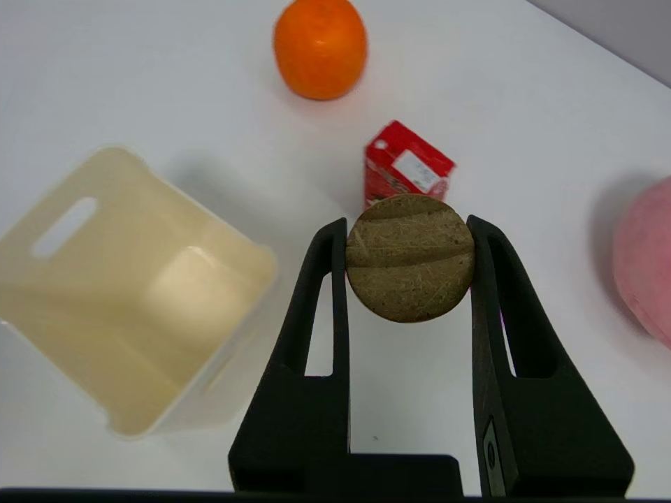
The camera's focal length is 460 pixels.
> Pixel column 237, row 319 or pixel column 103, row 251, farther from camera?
Pixel column 237, row 319.
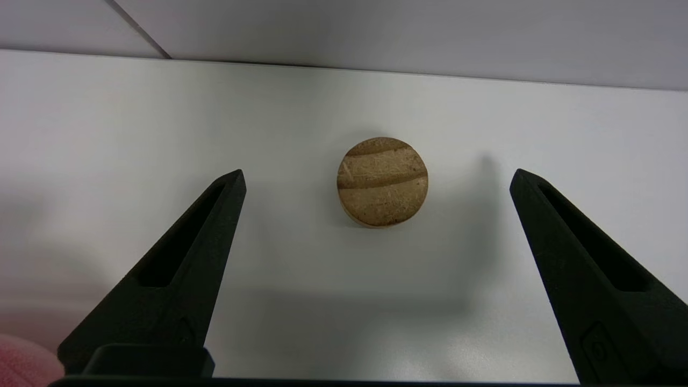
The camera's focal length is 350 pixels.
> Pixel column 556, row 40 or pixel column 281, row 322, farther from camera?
Pixel column 281, row 322.
